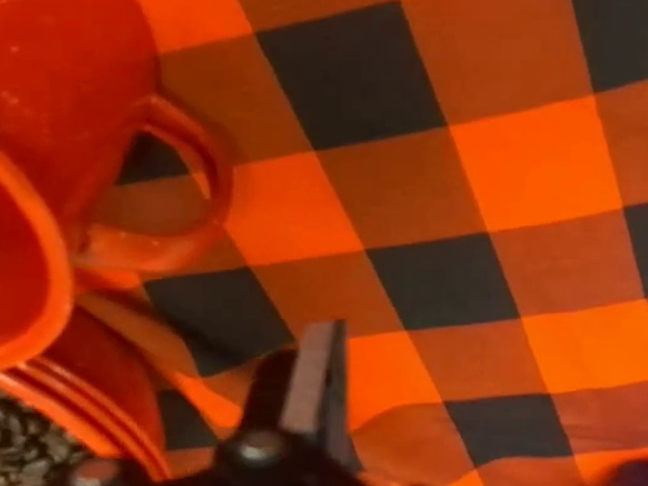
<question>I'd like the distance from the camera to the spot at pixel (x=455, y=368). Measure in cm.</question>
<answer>31.6 centimeters.</answer>
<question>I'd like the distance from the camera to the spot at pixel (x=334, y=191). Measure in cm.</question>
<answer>27.3 centimeters.</answer>
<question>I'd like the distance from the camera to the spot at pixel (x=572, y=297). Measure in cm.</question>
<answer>28.2 centimeters.</answer>
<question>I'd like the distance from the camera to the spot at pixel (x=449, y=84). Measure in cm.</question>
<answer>23.9 centimeters.</answer>
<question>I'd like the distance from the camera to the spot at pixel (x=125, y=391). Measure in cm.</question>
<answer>30.1 centimeters.</answer>
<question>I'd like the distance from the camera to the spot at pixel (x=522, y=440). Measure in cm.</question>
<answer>33.6 centimeters.</answer>
